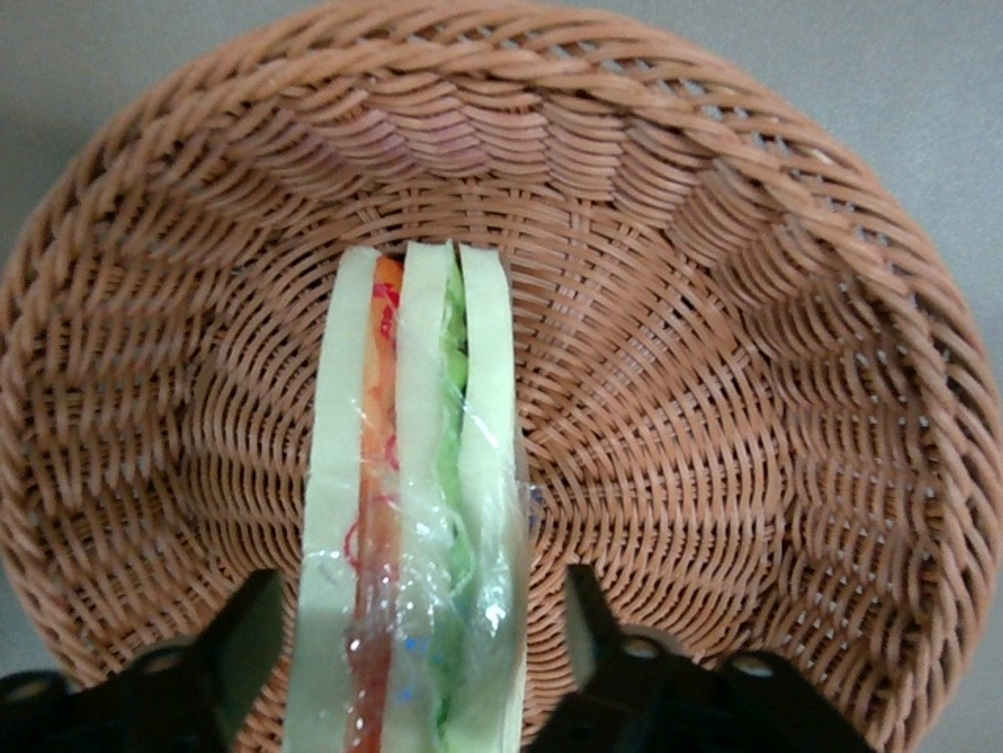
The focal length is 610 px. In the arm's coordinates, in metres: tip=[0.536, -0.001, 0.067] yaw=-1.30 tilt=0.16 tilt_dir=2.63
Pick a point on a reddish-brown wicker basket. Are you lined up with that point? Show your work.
Reddish-brown wicker basket: at (754, 360)
Spot straight below the gripper: (460, 579)
Offset right in the picture ≈ 0.085 m
Offset up in the picture ≈ 0.049 m
Picture right, in the arm's axes = (cos(yaw), sin(yaw)) = (cos(-1.30), sin(-1.30)) = (0.267, -0.964)
Picture up, in the arm's axes = (-sin(yaw), cos(yaw)) = (0.964, 0.267)
Move = offset right × picture right + offset up × picture up = 0.085 × (0.267, -0.964) + 0.049 × (0.964, 0.267) = (0.070, -0.069) m
Goal = tip + move = (0.536, -0.001) + (0.070, -0.069) = (0.606, -0.070) m
Distance to move = √(0.070² + (-0.069)²) = 0.098 m
Lined up (within 0.02 m)? 0.098 ≥ 0.02, so no
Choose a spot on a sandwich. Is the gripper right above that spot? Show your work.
Sandwich: at (411, 520)
Spot straight below the gripper: (460, 579)
Offset right in the picture ≈ -0.007 m
Offset up in the picture ≈ 0.028 m
Picture right, in the arm's axes = (cos(yaw), sin(yaw)) = (cos(-1.30), sin(-1.30)) = (0.267, -0.964)
Picture up, in the arm's axes = (-sin(yaw), cos(yaw)) = (0.964, 0.267)
Move = offset right × picture right + offset up × picture up = -0.007 × (0.267, -0.964) + 0.028 × (0.964, 0.267) = (0.025, 0.014) m
Goal = tip + move = (0.536, -0.001) + (0.025, 0.014) = (0.561, 0.013) m
Distance to move = √(0.025² + 0.014²) = 0.029 m
Lined up (within 0.02 m)? 0.029 ≥ 0.02, so no
